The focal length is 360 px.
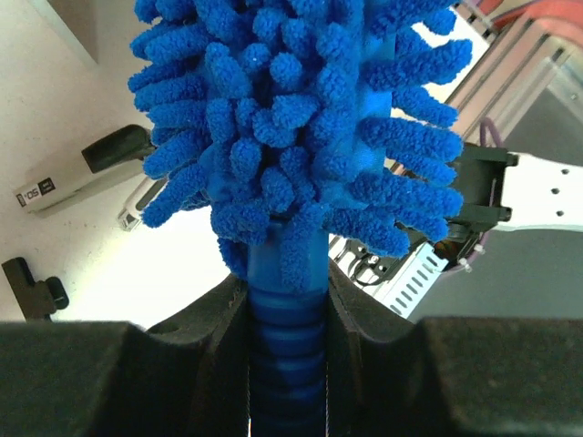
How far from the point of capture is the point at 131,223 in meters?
0.387

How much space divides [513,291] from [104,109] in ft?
1.797

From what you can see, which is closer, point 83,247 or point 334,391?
point 334,391

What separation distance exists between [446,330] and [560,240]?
566mm

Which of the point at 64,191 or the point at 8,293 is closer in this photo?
the point at 64,191

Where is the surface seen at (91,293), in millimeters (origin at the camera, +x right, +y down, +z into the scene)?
(-216, 81, 383)

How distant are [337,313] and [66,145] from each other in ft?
1.329

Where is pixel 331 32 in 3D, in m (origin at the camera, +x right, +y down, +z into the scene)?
(0.009, -0.040, 0.077)

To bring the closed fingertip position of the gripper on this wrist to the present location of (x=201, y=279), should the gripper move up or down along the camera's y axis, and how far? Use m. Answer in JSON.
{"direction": "down", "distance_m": 0.051}

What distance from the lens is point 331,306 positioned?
95 millimetres

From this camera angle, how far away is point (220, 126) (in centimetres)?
8.8

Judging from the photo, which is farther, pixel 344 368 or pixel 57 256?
pixel 57 256

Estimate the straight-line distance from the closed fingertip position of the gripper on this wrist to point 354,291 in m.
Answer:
0.052

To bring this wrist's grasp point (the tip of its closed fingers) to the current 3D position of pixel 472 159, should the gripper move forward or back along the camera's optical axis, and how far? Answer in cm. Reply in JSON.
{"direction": "forward", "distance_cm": 15.5}

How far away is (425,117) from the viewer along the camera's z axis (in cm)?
9.6

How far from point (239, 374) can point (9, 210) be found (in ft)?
1.331

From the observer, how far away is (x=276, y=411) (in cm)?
10.1

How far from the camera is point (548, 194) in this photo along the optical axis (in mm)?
286

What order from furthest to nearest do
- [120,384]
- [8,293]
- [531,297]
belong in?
[531,297]
[8,293]
[120,384]

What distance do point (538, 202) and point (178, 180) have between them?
299 mm

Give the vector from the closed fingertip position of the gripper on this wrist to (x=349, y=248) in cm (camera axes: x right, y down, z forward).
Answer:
(7.1, 1.9, 28.1)

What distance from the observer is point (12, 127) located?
1.233 feet

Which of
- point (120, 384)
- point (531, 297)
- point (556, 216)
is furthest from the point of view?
point (531, 297)

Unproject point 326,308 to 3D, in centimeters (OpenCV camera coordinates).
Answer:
(1.0, 2.6, 10.4)

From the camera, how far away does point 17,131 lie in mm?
376

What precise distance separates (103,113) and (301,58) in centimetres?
38.1

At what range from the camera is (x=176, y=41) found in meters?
0.094
